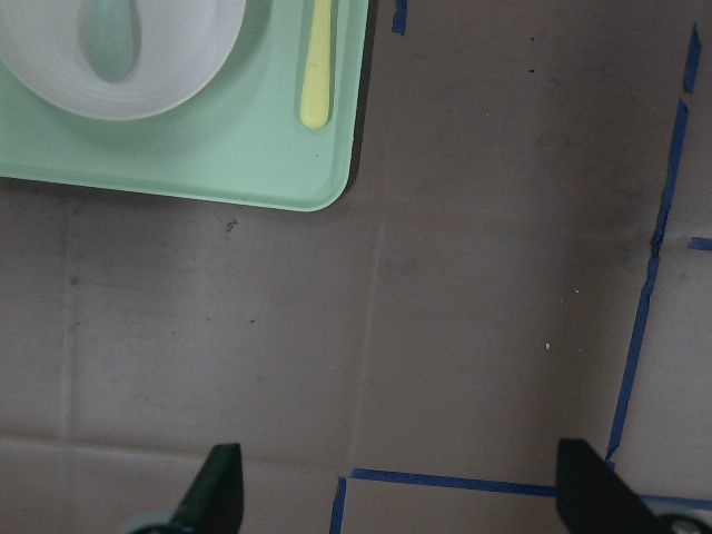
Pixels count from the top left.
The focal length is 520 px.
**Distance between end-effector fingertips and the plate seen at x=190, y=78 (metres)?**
Approximately 0.35 metres

